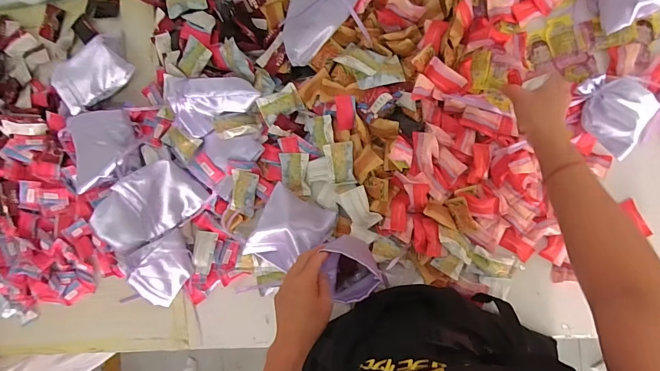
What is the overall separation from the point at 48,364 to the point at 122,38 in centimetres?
79.9

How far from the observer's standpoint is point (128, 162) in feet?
2.290

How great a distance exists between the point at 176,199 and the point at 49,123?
12.52 inches

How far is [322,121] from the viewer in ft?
2.052

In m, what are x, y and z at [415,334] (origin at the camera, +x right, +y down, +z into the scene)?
(0.101, 0.175, 0.417)

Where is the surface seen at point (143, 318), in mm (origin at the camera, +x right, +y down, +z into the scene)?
(-384, 277, 776)

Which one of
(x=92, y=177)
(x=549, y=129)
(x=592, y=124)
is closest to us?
(x=549, y=129)

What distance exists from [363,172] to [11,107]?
27.16 inches

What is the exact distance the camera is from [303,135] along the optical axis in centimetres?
64.9

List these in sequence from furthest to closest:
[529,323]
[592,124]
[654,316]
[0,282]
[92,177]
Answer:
[0,282] → [92,177] → [529,323] → [592,124] → [654,316]

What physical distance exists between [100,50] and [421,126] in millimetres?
582

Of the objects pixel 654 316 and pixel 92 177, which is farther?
pixel 92 177

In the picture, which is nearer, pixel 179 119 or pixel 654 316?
pixel 654 316

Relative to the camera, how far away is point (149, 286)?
693mm

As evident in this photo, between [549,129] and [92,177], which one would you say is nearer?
[549,129]

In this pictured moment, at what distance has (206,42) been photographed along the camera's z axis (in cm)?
66.9

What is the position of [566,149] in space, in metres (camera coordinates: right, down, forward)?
(0.281, -0.042, 0.415)

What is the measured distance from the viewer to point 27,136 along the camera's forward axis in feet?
2.442

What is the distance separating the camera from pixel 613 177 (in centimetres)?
56.5

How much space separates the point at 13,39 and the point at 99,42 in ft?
0.770

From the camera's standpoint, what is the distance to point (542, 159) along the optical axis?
0.440 metres

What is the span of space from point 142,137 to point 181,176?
11.8 cm

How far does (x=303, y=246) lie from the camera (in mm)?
612
